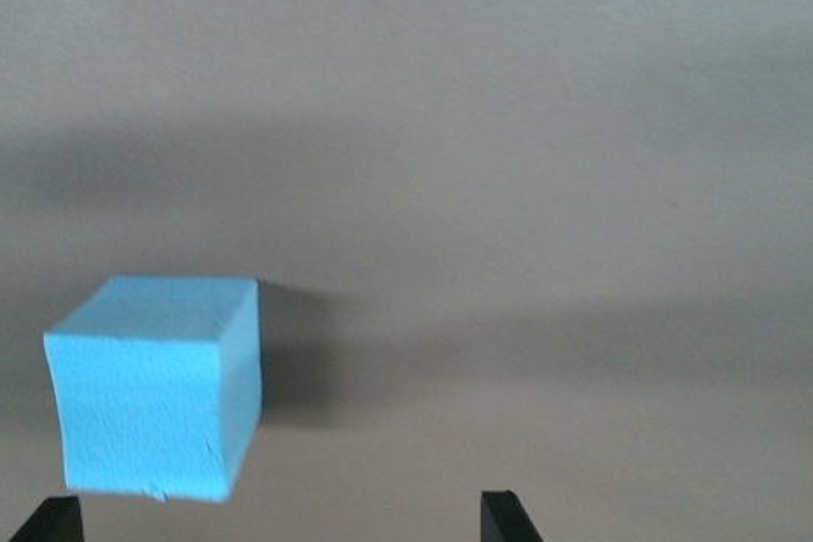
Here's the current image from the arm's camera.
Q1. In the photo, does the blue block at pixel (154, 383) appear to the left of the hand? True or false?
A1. True

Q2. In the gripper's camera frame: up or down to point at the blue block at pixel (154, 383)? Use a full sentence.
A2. Aiming the end effector at the blue block at pixel (154, 383) requires, in the camera image, a move up.

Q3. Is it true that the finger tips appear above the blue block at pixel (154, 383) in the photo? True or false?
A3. False.

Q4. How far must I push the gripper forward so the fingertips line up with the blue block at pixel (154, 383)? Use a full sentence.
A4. The blue block at pixel (154, 383) lies ahead of the gripper tips, along the gripper axis, by 1.5 inches.

